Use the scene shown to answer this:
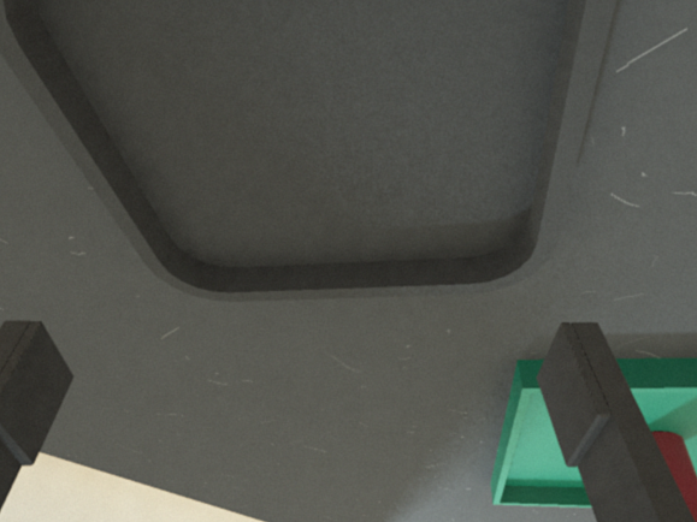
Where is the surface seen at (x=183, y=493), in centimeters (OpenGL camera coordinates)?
(-16.6, -23.4, -51.7)

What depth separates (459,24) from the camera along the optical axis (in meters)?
0.14

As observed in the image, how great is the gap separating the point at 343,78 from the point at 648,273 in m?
0.15

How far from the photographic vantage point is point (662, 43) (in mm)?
140

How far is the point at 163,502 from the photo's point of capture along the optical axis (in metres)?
0.59

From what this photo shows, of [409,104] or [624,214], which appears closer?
[409,104]

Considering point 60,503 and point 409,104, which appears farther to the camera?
point 60,503

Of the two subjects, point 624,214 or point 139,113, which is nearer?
point 139,113

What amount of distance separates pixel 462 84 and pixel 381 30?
2.9 centimetres

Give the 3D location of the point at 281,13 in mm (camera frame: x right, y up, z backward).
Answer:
(-18, 67, -136)

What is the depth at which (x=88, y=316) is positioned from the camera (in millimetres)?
267

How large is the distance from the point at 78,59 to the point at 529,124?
137mm

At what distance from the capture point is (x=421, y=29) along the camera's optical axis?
0.450ft

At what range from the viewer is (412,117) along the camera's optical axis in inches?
6.24

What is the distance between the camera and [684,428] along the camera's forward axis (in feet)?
1.05

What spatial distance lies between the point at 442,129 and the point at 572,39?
0.04 meters

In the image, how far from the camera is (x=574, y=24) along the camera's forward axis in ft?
0.41
